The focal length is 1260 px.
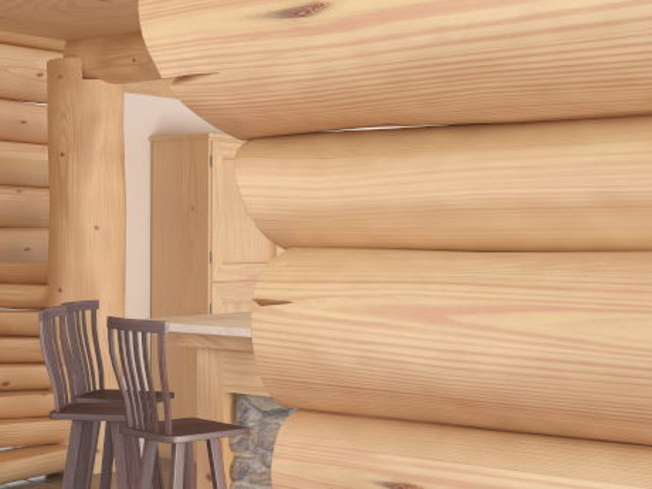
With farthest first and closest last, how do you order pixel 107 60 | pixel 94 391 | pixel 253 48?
pixel 107 60, pixel 94 391, pixel 253 48

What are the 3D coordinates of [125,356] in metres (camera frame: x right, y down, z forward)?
(-0.83, 0.46, 5.15)

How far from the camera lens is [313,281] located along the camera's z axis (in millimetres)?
3377

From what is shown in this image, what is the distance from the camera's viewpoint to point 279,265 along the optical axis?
11.5ft

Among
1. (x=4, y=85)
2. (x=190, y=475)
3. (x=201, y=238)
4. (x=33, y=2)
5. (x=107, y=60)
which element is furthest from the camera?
(x=4, y=85)

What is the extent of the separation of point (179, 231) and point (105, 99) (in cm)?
116

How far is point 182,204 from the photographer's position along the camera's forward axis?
30.3ft

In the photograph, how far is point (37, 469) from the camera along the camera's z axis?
27.0 feet

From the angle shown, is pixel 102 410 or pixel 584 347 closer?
pixel 584 347

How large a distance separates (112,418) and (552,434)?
2886mm

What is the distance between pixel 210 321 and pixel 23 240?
442cm

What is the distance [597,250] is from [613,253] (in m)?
0.06

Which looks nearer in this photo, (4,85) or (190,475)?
(190,475)

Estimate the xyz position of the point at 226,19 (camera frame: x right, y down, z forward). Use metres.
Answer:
(-0.28, -0.63, 3.48)

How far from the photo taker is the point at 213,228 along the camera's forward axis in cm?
909

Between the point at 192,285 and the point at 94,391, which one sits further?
the point at 192,285

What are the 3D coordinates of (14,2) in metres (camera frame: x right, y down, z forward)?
(-1.83, -1.43, 7.27)

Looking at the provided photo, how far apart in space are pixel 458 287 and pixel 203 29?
3.45ft

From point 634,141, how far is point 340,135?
0.87 meters

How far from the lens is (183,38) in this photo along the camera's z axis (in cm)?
356

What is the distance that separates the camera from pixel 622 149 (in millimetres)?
2999

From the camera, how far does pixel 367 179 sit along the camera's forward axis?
11.1 ft

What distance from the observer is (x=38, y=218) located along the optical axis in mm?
10074
